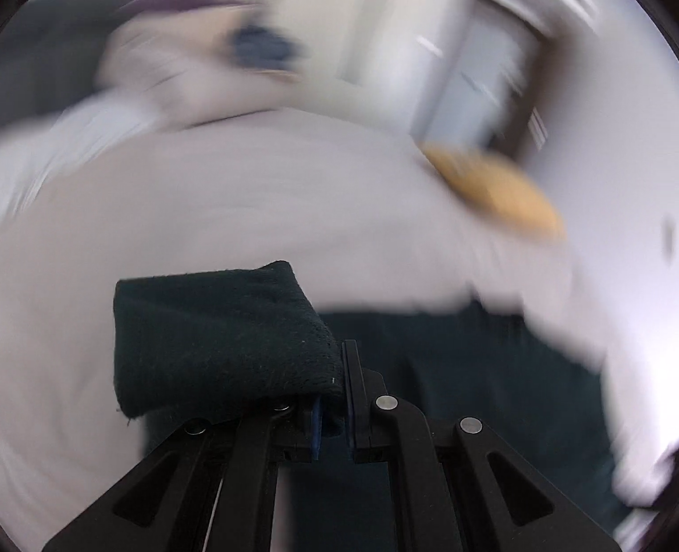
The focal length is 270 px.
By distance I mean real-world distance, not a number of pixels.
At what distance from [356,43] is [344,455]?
2.322 metres

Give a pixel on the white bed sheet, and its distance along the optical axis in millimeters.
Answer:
(251, 183), 435 millimeters

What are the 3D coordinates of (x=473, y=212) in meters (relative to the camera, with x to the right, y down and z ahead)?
(0.350, -0.165, 0.651)

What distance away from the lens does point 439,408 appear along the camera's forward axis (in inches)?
8.56

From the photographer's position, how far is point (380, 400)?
80mm

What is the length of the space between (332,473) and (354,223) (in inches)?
13.18

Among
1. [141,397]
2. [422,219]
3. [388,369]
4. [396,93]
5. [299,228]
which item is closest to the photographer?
[141,397]

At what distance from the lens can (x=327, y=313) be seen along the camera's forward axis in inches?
10.43

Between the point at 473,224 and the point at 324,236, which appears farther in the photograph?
the point at 473,224

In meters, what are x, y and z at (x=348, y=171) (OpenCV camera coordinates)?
(0.021, -0.231, 0.588)

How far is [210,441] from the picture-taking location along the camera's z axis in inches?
2.50

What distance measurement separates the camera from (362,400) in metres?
0.085

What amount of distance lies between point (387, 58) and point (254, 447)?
2.362 meters

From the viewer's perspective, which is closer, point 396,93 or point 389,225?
point 389,225

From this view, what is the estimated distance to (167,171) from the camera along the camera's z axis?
0.409 m

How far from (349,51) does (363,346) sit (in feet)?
7.237

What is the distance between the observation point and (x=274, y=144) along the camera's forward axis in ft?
2.050

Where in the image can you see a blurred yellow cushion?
(492, 187)

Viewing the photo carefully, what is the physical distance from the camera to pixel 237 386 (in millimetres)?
79
